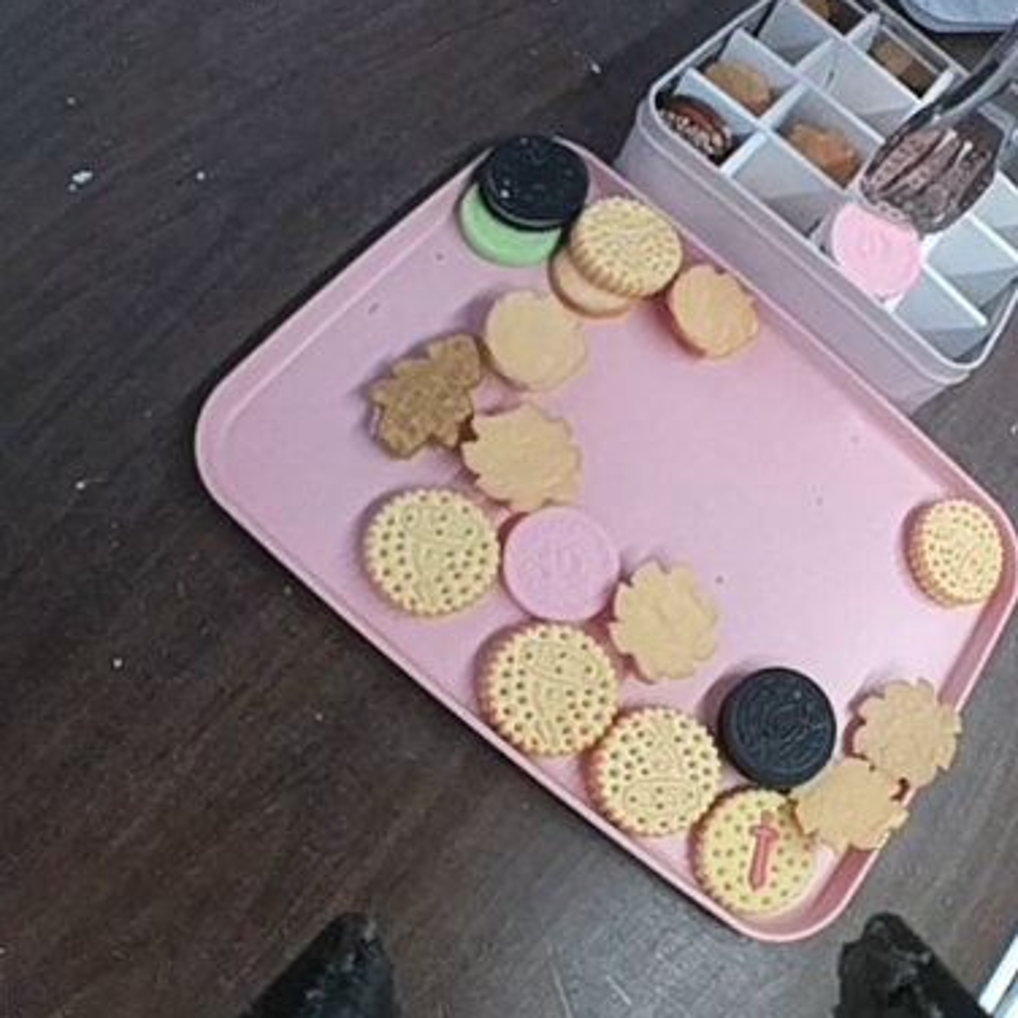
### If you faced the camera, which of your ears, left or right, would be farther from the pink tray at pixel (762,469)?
right

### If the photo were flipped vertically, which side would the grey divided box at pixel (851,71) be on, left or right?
right

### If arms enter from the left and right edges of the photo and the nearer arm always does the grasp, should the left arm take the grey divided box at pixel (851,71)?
no

